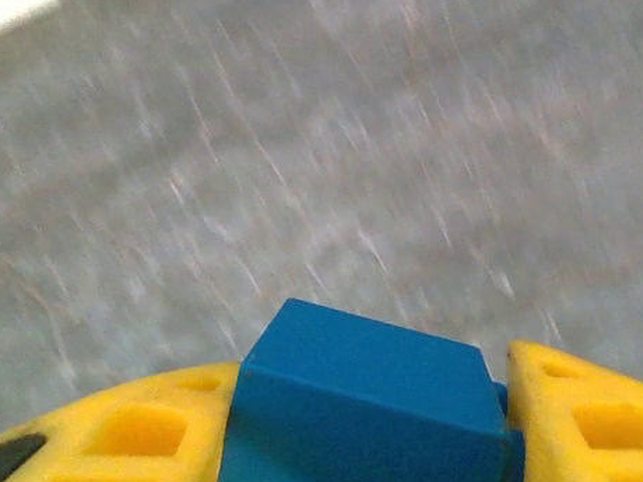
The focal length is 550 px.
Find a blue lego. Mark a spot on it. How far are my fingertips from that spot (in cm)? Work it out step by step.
Where the fingertips would meet: pixel (379, 375), depth ≈ 9.3 cm
Blue lego: pixel (361, 405), depth ≈ 7.4 cm
Ahead = object depth - fingertip depth = 7.4 - 9.3 = -1.9 cm
Right of the fingertips ≈ -0.3 cm
Down from the fingertips ≈ -0.3 cm
Straight-line distance = sqrt(ahead^2 + right^2 + down^2) = sqrt((-1.9)^2 + (-0.3)^2 + (-0.3)^2) = 1.9 cm
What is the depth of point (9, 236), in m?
0.210
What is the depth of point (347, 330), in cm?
9.2
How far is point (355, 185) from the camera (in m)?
0.188
